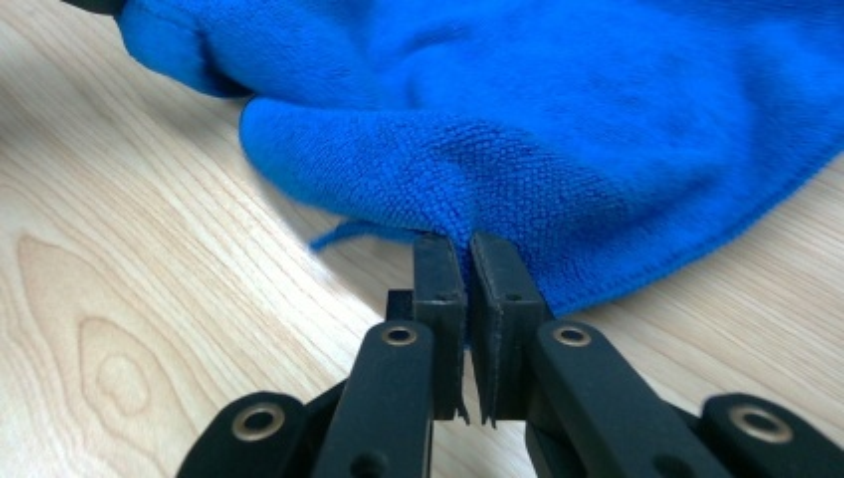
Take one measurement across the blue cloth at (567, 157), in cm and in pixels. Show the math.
Physical size ≈ 20.2 cm
Edges: (247, 157), (833, 157)
Size in the image = 833 − 247 = 586 px
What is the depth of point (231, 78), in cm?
18.7
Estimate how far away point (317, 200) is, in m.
0.14
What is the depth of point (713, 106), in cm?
17.2
